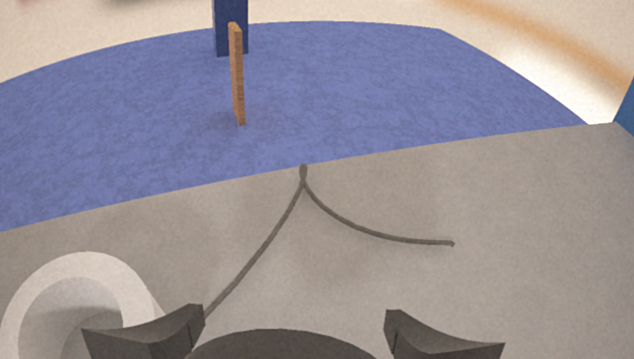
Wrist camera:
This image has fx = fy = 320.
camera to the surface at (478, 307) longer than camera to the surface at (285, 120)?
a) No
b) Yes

a

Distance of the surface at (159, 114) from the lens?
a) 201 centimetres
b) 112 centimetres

a

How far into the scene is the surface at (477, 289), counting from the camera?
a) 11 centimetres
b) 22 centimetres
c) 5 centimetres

b

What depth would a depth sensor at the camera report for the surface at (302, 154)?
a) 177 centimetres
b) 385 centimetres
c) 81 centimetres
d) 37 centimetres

a

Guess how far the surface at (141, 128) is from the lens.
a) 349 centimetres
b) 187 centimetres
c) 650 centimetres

b

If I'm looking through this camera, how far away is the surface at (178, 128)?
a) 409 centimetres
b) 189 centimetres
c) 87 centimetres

b

